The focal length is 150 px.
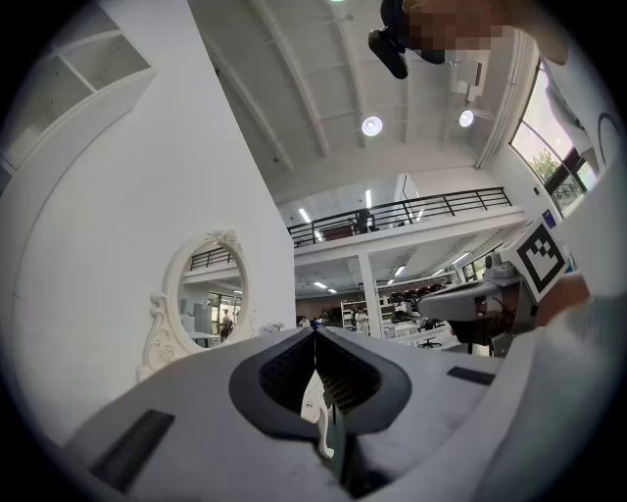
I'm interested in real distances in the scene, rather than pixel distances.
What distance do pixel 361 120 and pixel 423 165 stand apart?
2.852 meters

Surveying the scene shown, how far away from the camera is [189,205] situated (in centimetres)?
60.8

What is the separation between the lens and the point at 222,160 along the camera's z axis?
876 mm

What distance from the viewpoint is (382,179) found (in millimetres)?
4912

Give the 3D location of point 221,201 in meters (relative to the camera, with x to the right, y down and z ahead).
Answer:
(-0.609, -0.321, 0.845)

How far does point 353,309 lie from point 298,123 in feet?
24.717

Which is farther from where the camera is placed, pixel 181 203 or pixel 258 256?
pixel 258 256

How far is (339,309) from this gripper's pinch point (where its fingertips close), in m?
7.161

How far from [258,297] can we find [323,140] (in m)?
4.885

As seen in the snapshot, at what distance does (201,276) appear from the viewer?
0.660 meters

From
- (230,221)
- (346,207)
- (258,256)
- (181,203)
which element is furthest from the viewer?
(346,207)

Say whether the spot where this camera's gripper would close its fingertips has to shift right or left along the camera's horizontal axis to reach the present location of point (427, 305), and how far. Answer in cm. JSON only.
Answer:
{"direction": "right", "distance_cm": 13.1}

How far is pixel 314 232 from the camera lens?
13.895 feet

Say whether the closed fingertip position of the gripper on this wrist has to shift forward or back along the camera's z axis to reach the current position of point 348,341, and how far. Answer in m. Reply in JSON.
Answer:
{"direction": "back", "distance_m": 0.033}

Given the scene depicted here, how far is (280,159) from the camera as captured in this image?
4.466 meters

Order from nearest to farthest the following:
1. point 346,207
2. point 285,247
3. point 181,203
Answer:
point 181,203
point 285,247
point 346,207

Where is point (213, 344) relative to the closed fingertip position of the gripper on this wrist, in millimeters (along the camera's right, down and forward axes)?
(-541, 441, 491)

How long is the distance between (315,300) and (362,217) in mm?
4702

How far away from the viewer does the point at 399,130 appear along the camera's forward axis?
346.7cm

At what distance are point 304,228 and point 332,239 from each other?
101.9cm

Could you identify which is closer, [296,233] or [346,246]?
[346,246]

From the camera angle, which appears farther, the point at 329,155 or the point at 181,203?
the point at 329,155

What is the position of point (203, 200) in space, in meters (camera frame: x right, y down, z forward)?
(-0.635, -0.284, 0.696)

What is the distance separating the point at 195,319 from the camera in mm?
563

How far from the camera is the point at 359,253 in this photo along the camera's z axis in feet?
11.602

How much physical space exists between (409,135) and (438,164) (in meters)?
1.750

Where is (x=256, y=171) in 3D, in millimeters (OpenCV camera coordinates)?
(-603, -815, 1345)
